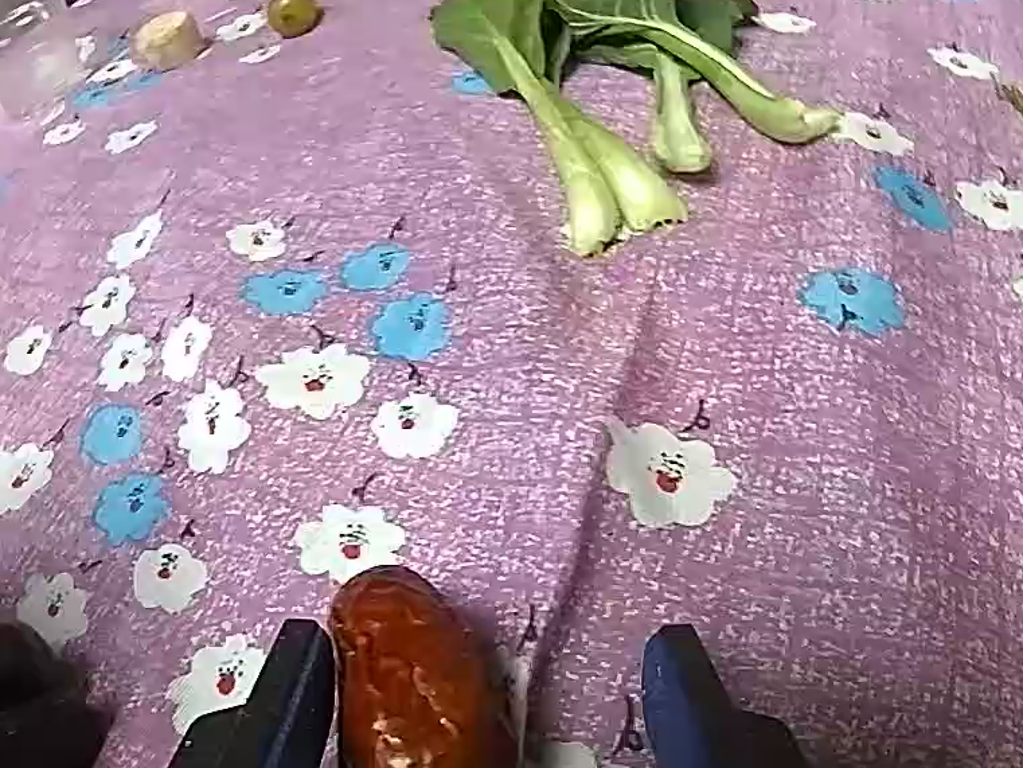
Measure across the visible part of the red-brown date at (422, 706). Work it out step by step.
Actual size ≈ 2.4 cm
Opposite edges: (338, 714), (512, 698)
Size in pixels = √((512 - 338)² + (714 - 698)²) = 175 px
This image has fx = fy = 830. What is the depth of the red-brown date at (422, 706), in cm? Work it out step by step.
Distance from the camera = focal length · actual size / size in pixels = 830 · 2.4 / 175 = 11.4 cm
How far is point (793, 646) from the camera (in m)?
0.124
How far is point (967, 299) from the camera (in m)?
0.165
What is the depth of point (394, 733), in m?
0.104
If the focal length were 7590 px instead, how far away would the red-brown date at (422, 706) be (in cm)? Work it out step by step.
Distance from the camera = focal length · actual size / size in pixels = 7590 · 2.4 / 175 = 104.1 cm
